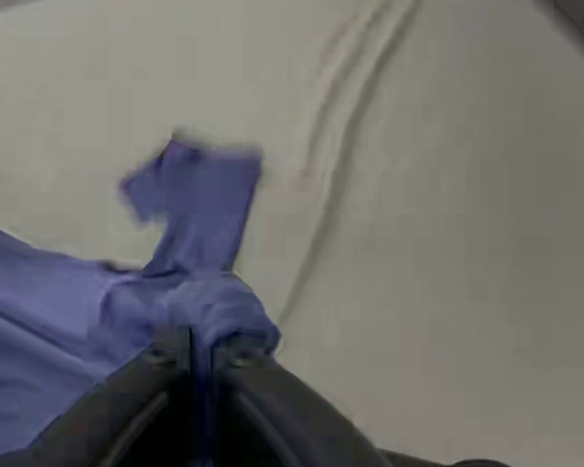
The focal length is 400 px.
Prompt: How far is the spot at column 372, row 431 to the spot at column 432, row 142? I need it in meters. Roughly is fine. Just the number.
Response: 0.37

Prompt: How far is the spot at column 170, row 280 to the spot at column 519, row 194? I need it in meters. Roughly is fine. Just the number.
Response: 0.45

Prompt: How far is the spot at column 493, row 251 to the spot at column 301, row 53? I need it in meters. Roughly is fine. Just the number.
Response: 0.45

Prompt: Camera distance of the spot at column 372, row 431? I need it in meters. Roughly is fine. Just the number.
Response: 0.35

Prompt: How far does the camera sit from the spot at column 170, row 280? I need it in meters. Roughly is fine. Just the number.
Response: 0.42

Prompt: In this picture, how far from the camera is the spot at column 519, row 194? I need it in meters. Roughly is fine. Just the number.
Response: 0.48

Prompt: Distance of the spot at column 432, row 142 from the lens? I need it in meters. Roughly is fine. Just the number.
Response: 0.53

